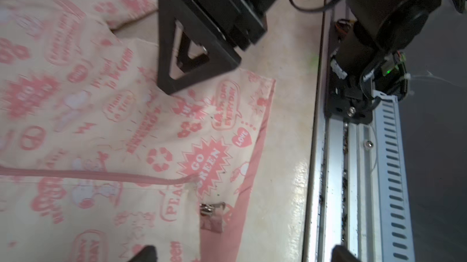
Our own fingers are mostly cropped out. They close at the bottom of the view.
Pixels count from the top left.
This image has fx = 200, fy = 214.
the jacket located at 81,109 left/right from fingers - 20.6 cm to the left
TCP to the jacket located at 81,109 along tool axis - 18.2 cm
